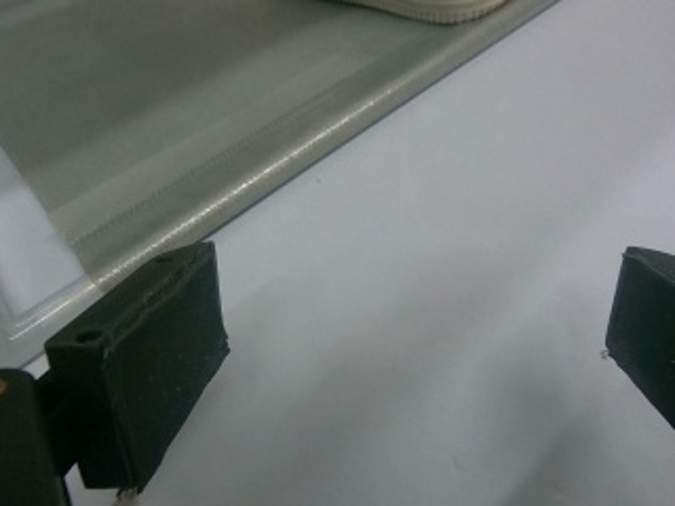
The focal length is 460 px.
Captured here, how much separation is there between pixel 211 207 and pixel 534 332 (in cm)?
10.9

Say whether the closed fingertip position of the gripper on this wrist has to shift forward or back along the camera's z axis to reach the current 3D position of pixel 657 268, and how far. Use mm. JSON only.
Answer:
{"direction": "back", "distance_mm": 35}

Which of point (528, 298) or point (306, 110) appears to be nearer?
point (528, 298)

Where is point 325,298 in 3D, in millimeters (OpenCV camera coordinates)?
(-3, 13, 134)

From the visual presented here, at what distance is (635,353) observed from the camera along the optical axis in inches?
3.23

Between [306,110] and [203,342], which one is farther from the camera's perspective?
[306,110]

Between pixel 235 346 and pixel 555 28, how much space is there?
200 mm

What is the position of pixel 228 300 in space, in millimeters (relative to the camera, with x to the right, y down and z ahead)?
(-32, 14, 139)

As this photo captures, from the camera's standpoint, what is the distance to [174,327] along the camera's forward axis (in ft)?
0.27

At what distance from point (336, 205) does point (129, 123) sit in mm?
105

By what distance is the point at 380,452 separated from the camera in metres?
0.11

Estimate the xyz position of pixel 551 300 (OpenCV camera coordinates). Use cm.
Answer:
(5.9, 1.3, 12.1)

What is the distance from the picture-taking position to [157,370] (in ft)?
0.25

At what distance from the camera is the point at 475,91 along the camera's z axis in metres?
0.18

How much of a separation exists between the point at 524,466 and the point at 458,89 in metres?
0.14

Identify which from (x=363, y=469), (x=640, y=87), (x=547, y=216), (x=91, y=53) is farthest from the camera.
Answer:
(x=91, y=53)

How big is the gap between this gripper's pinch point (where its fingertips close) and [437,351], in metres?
0.02

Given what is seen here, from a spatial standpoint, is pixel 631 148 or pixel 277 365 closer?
pixel 277 365

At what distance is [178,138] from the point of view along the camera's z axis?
0.19 meters

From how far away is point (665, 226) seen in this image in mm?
130

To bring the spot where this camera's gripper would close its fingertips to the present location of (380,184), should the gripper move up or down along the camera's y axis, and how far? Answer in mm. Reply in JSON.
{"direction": "up", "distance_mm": 31}

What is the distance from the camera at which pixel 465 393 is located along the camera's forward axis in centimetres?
11.0

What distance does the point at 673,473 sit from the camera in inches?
3.65

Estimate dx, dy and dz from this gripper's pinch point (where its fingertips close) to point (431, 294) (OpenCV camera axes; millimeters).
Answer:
(8, 4, 16)

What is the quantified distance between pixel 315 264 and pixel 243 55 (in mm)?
131

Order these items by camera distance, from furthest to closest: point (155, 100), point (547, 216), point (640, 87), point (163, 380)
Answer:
1. point (155, 100)
2. point (640, 87)
3. point (547, 216)
4. point (163, 380)

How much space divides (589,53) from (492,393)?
161mm
